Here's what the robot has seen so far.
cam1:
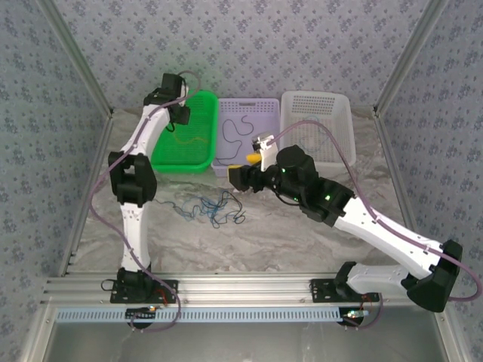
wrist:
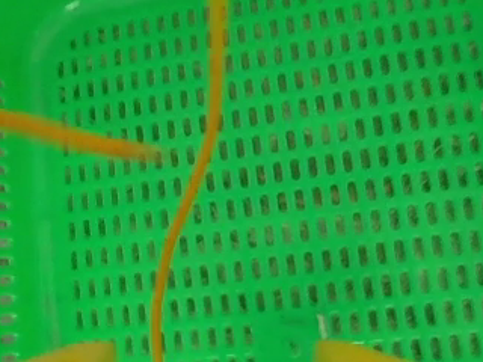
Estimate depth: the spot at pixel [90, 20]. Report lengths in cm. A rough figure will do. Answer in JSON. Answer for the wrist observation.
{"answer_cm": 24}
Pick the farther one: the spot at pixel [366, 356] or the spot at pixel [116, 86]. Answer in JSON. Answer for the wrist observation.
{"answer": "spot at pixel [116, 86]"}
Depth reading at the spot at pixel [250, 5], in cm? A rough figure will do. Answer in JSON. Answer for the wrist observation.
{"answer_cm": 24}
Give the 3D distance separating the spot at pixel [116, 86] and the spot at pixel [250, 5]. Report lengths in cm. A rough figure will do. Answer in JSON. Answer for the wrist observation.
{"answer_cm": 6}
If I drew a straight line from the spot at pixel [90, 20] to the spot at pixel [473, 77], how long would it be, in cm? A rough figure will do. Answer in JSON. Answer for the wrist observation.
{"answer_cm": 15}
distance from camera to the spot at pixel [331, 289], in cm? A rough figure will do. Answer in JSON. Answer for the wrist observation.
{"answer_cm": 22}
